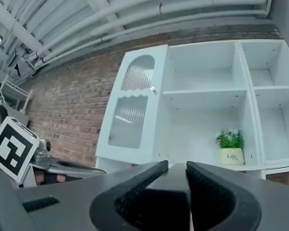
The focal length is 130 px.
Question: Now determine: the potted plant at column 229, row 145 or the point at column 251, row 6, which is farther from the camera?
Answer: the point at column 251, row 6

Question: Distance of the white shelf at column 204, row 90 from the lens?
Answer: 49.9 centimetres

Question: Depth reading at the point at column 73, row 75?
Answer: 174.6 centimetres

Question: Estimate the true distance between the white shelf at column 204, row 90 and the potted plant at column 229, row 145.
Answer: 28.6 centimetres

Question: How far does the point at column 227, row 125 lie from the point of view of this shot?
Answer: 60.6 centimetres

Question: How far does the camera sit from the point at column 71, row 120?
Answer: 138.5 centimetres

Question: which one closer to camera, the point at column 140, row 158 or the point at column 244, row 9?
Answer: the point at column 140, row 158

